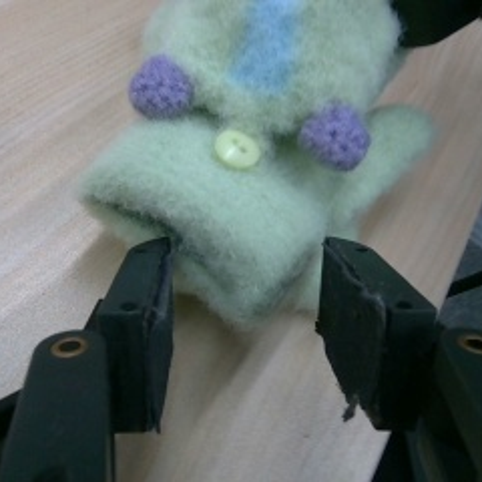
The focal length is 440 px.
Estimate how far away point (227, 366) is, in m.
0.118
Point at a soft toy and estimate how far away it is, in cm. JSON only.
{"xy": [264, 153], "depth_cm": 10.3}
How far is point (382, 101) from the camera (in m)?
0.198
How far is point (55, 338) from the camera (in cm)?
6.5
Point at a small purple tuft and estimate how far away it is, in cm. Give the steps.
Location: (159, 87)
Opposite edges: (139, 69), (182, 111)
Size in pixels = √((182 - 139)² + (111 - 69)²) = 60 px
True size ≈ 1.5 cm
Depth = focal length · true size / size in pixels = 440 · 1.5 / 60 = 11.0 cm
